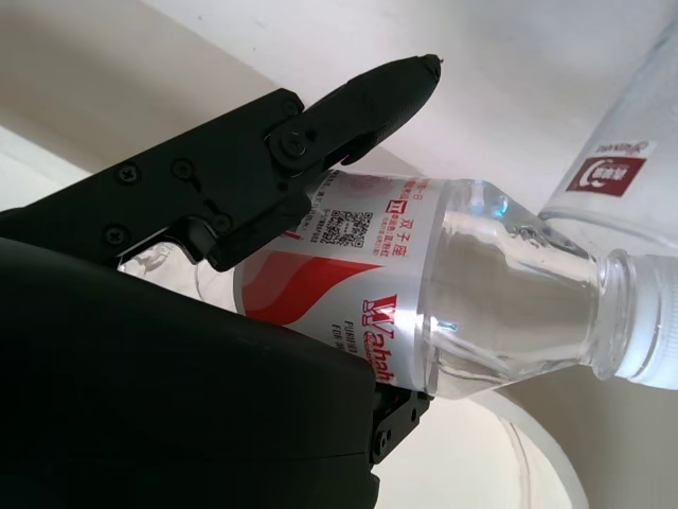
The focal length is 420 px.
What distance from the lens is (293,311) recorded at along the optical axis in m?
0.100

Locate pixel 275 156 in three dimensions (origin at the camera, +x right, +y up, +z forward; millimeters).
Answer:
(-14, 20, 82)

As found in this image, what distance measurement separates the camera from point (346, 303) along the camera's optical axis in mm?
94

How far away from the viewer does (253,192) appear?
81 millimetres

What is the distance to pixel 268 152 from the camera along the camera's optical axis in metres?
0.084

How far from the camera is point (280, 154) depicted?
83 mm

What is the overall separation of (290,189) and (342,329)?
34mm

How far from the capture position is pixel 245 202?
80 mm

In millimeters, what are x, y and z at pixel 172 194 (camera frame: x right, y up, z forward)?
(-31, 11, 74)

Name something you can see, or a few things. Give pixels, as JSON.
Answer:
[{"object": "cap", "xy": [659, 337]}]

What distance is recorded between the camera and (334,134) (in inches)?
3.51

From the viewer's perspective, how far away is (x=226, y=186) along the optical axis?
3.10 inches
